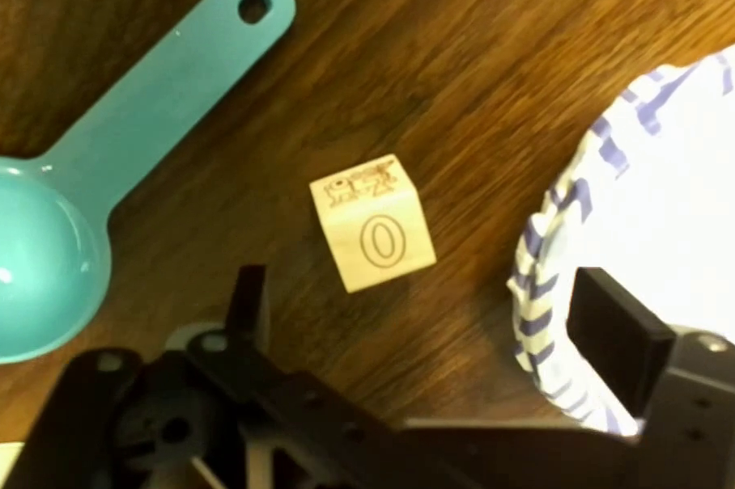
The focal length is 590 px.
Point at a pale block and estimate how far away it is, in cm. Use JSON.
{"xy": [364, 198], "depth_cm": 18.5}
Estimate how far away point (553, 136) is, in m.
0.207
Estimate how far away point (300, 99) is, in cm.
18.9
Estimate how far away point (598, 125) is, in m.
0.170
